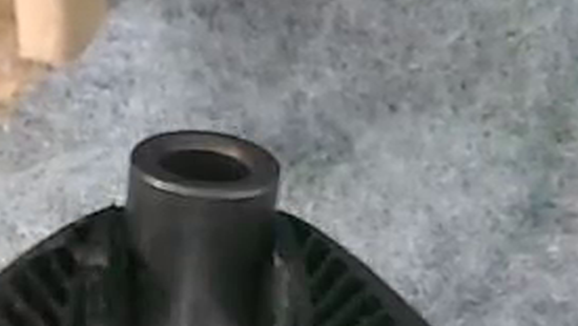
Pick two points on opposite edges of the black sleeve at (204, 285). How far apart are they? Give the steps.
Real size ≈ 1.8 cm
Opposite edges: (136, 281), (276, 291)
Size in pixels = √((276 - 136)² + (291 - 281)²) = 140 px
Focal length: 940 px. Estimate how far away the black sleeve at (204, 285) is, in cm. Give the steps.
Distance from the camera = focal length · real size / size in pixels = 940 · 1.8 / 140 = 12.1 cm
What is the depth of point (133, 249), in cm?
12.0
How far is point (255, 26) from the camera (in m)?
0.15
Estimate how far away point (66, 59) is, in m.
0.12
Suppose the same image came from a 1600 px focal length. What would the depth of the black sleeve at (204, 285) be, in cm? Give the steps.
Distance from the camera = focal length · real size / size in pixels = 1600 · 1.8 / 140 = 20.6 cm
